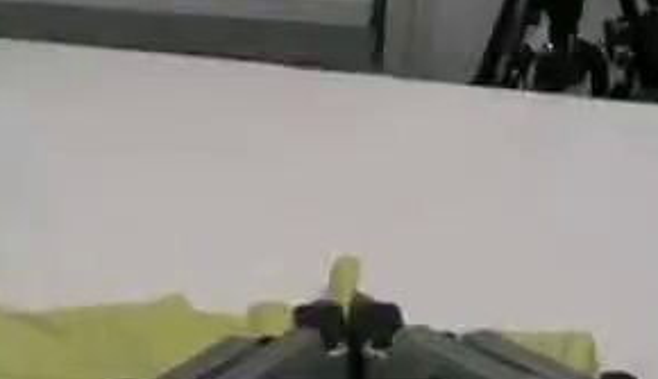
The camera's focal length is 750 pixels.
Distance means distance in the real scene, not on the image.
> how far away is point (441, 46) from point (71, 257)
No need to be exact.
128 cm.
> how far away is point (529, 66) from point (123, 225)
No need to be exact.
83 cm.
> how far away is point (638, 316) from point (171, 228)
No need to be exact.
23 cm.
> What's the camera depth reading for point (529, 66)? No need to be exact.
109 cm.
